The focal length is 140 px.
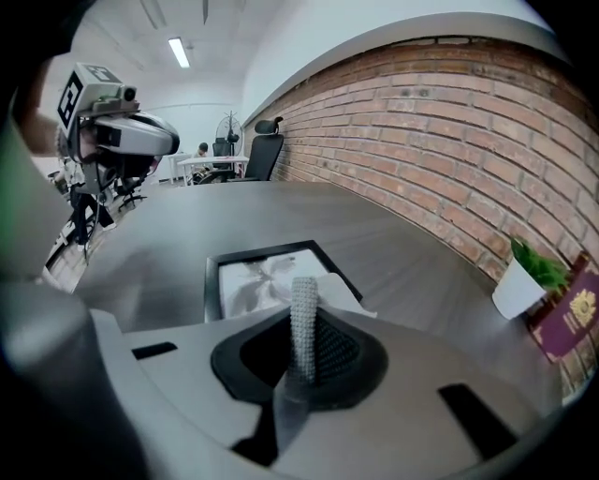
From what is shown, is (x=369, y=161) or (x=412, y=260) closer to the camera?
(x=412, y=260)

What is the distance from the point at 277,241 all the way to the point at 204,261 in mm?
113

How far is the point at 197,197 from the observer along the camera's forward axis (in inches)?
13.77

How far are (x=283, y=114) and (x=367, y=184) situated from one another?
4.110ft

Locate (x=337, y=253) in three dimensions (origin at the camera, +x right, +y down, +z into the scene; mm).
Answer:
(54, 29, 224)

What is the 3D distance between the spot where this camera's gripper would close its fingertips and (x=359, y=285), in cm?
10.4

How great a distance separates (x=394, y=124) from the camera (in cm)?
38.3

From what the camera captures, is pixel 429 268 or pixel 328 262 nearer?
pixel 328 262

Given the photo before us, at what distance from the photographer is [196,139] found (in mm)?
2804

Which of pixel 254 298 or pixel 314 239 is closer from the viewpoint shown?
pixel 254 298

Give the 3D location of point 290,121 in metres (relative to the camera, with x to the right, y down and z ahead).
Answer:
(-0.116, -1.002, 1.045)

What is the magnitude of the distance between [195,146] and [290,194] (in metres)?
4.409

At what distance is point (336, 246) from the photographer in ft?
0.788

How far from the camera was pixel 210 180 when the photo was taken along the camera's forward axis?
1.316m

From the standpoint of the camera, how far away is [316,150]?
0.810 metres

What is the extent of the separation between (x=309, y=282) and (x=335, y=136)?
2.642 feet

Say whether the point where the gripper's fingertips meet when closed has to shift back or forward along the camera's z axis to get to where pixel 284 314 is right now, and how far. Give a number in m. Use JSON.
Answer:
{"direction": "back", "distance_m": 0.021}

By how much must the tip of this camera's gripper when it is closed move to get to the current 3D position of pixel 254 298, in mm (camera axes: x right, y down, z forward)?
(-43, 10, 23)

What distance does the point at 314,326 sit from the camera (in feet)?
0.274

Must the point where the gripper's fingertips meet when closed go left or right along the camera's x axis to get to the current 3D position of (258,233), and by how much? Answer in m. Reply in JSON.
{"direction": "left", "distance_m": 0.071}

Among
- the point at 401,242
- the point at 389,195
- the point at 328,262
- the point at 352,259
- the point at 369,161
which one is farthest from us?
the point at 369,161

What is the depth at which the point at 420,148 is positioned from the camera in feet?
1.096

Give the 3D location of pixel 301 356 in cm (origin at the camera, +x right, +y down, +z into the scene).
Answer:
(-0.1, 8.6, 8.3)

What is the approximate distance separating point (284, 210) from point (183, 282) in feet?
0.832

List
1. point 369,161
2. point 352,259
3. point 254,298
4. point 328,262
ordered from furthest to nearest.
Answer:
1. point 369,161
2. point 352,259
3. point 328,262
4. point 254,298

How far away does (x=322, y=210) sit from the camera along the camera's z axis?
1.225 ft

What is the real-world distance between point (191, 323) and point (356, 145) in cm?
75.4
